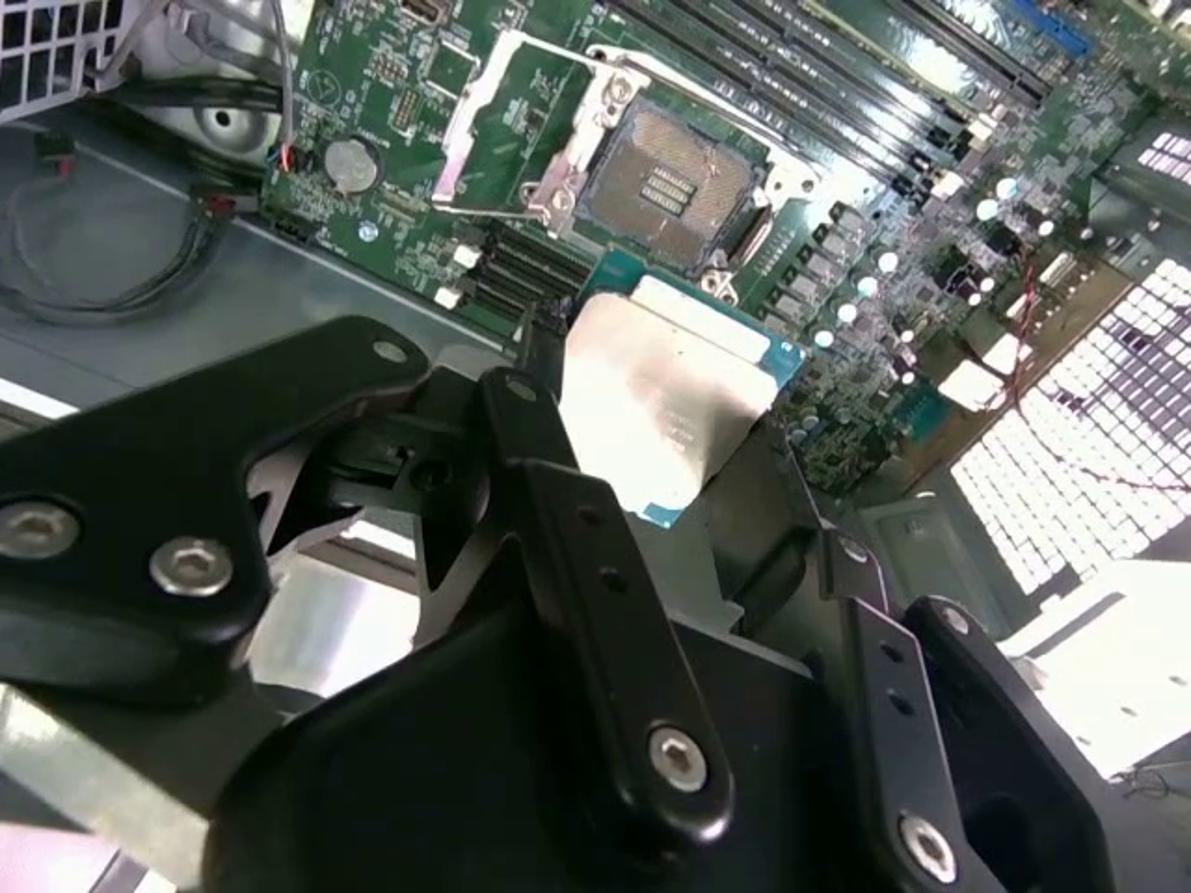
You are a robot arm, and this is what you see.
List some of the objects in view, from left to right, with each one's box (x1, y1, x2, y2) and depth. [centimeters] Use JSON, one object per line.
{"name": "black cable", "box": [0, 167, 234, 327], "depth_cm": 26.6}
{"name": "black cable", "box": [73, 97, 262, 192], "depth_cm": 29.2}
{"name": "black cable", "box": [106, 76, 283, 113], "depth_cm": 28.4}
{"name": "green computer motherboard", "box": [264, 0, 1191, 493], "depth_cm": 28.6}

